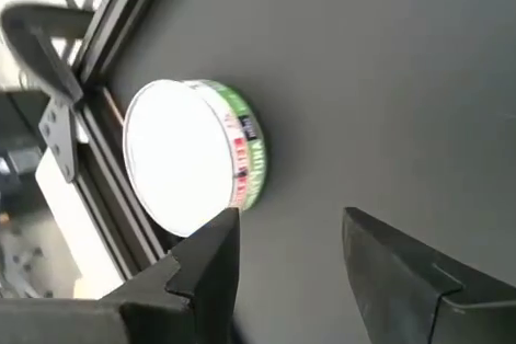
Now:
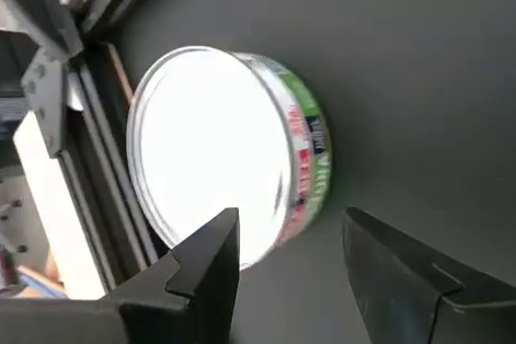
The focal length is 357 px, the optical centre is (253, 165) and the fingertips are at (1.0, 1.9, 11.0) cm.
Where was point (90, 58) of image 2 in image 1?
[90, 102]
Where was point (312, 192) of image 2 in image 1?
[252, 167]
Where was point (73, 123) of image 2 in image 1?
[83, 155]
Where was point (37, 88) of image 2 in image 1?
[51, 130]
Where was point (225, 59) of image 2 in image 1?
[179, 87]
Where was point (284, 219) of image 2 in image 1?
[230, 187]
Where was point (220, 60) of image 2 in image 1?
[177, 87]
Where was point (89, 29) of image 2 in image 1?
[86, 78]
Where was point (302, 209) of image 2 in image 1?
[246, 180]
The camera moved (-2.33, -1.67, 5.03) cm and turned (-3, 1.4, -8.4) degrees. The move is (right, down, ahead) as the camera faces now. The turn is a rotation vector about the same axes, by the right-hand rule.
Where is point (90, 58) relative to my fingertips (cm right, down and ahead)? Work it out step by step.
Same point in image 1: (90, 102)
Lens distortion: small
Corrected for the turn = (90, 102) rotated by (3, -1.4, 8.4) degrees = (90, 57)
Shift in y = 57 - 58 = -1 px, too small to triangulate
Depth by eye ~ 19.8 cm
Right of the camera = (x - centre x) * depth / focal length = (90 - 253) * 19.8 / 357 = -9.0 cm
Down from the camera = (y - centre y) * depth / focal length = (58 - 165) * 19.8 / 357 = -5.9 cm
Offset = (right, down, depth) - fingertips = (-9.0, -5.9, 19.8) - (1.0, 1.9, 11.0) = (-10.0, -7.8, 8.8) cm
Between the fingers? no
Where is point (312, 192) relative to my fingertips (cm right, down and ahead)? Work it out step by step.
Same point in image 1: (252, 167)
Lens distortion: small
Corrected for the turn = (252, 167) rotated by (3, -1.4, 8.4) degrees = (244, 148)
Shift in x = 244 - 312 = -68 px
Pixels from centre = 244 - 253 = -9 px
Depth = (focal length * move right - pixels from centre * move ahead) / shift = (357 * (-2.33) - (-9) * 5.03) / (-68) = (-831.81 - (-45.27)) / (-68) = -786.54 / (-68) = 11.6 cm
Right of the camera = (x - centre x) * depth / focal length = (312 - 253) * 11.6 / 357 = 1.9 cm
Down from the camera = (y - centre y) * depth / focal length = (192 - 165) * 11.6 / 357 = 0.9 cm
Offset = (right, down, depth) - fingertips = (1.9, 0.9, 11.6) - (1.0, 1.9, 11.0) = (0.9, -1.0, 0.6) cm
Between the fingers? maybe
